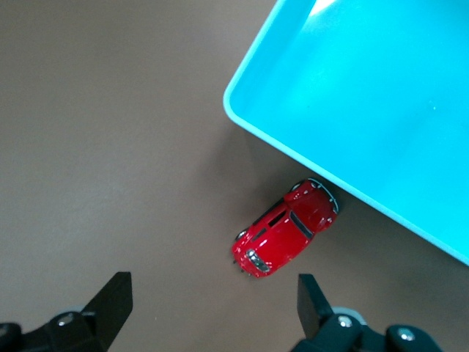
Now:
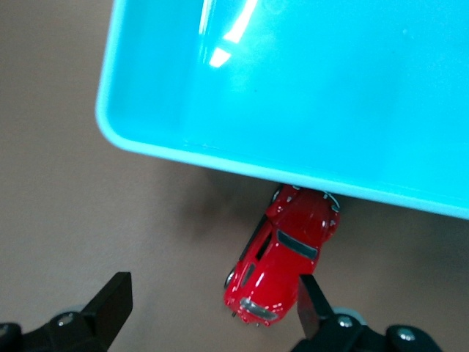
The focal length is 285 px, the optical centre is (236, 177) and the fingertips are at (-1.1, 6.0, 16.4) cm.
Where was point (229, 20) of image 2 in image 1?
[307, 51]
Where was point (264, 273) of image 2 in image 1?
[271, 237]
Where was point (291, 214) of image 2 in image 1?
[303, 204]
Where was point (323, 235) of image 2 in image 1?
[319, 227]
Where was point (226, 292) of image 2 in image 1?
[236, 244]
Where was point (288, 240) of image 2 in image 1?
[296, 220]
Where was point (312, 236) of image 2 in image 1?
[312, 224]
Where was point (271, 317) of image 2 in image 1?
[264, 270]
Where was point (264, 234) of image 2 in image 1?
[279, 210]
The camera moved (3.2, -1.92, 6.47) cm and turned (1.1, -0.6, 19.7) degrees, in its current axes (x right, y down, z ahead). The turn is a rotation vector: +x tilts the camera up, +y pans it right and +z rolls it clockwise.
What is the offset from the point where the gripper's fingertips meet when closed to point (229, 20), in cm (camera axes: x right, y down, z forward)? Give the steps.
Match in image 1: (307, 51)
Lens distortion: small
Corrected for the turn = (307, 51) rotated by (-1.1, 0.6, -19.7) degrees = (264, 40)
Parallax in x = 264 - 229 = 35 px
Pixels from centre = 264 - 236 = 28 px
Depth = (focal length * move right - pixels from centre * move ahead) / parallax = (285 * 3.2 - 28 * 6.47) / 35 = (912 - 181.16) / 35 = 730.84 / 35 = 20.9 cm
Right of the camera = (x - centre x) * depth / focal length = (229 - 236) * 20.9 / 285 = -0.5 cm
Down from the camera = (y - centre y) * depth / focal length = (20 - 177) * 20.9 / 285 = -11.5 cm
From the fingertips = (right, down, depth) - fingertips = (-0.5, -11.5, 20.9) - (-1.1, 6.0, 16.4) = (0.6, -17.5, 4.5) cm
If I closed now, would that point be between the fingertips? no
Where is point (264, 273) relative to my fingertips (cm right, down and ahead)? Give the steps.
Match in image 1: (271, 237)
Lens distortion: small
Corrected for the turn = (271, 237) rotated by (-1.1, 0.6, -19.7) degrees = (293, 227)
Parallax in y = 227 - 273 = -46 px
Pixels from centre = 227 - 177 = 50 px
Depth = (focal length * move down - pixels from centre * move ahead) / parallax = (285 * (-1.92) - 50 * 6.47) / (-46) = (-547.2 - 323.5) / (-46) = -870.7 / (-46) = 18.9 cm
Right of the camera = (x - centre x) * depth / focal length = (264 - 236) * 18.9 / 285 = 1.9 cm
Down from the camera = (y - centre y) * depth / focal length = (273 - 177) * 18.9 / 285 = 6.4 cm
From the fingertips = (right, down, depth) - fingertips = (1.9, 6.4, 18.9) - (-1.1, 6.0, 16.4) = (3.0, 0.4, 2.5) cm
If I closed now, would that point be between the fingertips? no
